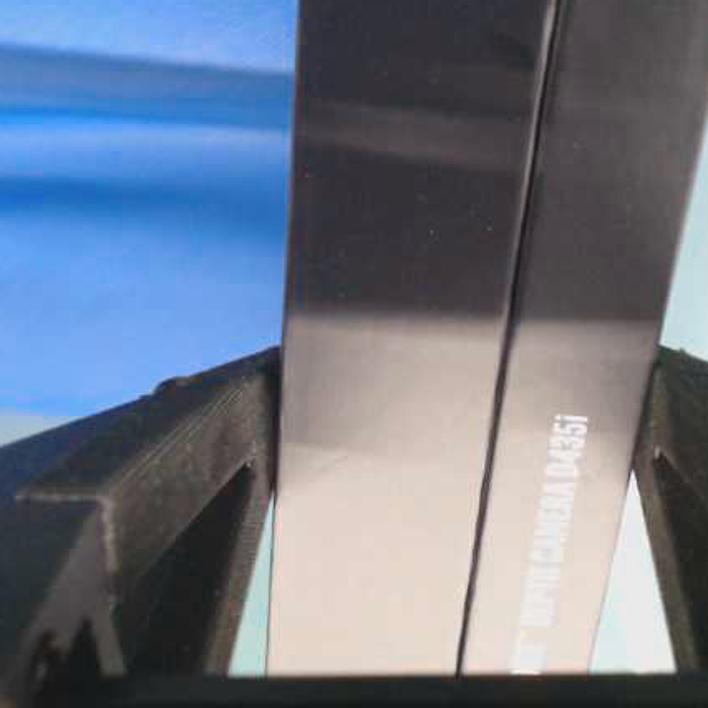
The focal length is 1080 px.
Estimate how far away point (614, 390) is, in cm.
14.2
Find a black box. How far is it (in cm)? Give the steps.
Location: (501, 312)
Endpoints: (286, 286), (666, 305)
Size in the image = sqrt((666 - 286)**2 + (305 - 286)**2) = 380 px
Physical size ~ 4.7 cm
Depth = focal length * physical size / size in the image = 1080 * 4.7 / 380 = 13.4 cm
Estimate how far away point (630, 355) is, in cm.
13.9
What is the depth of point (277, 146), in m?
0.273
